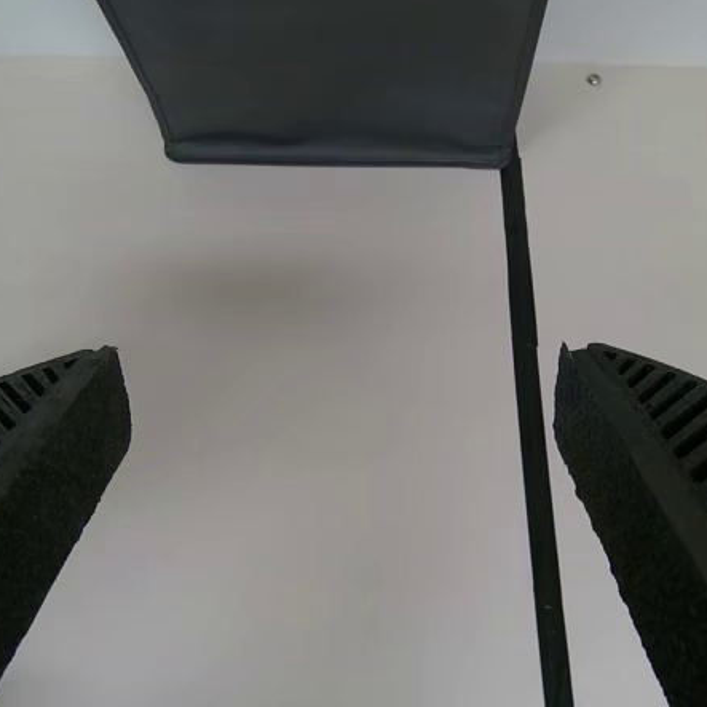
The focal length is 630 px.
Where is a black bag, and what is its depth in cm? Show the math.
Location: (275, 51)
Edge pixels: (126, 54), (532, 54)
Size in the image = 532 - 126 = 406 px
Physical size ≈ 28.7 cm
Depth = focal length * physical size / size in the image = 630 * 28.7 / 406 = 44.5 cm
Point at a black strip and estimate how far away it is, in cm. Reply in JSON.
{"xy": [519, 259], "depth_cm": 50.0}
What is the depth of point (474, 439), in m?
0.438
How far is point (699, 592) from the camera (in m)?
0.066
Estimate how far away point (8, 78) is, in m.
0.573
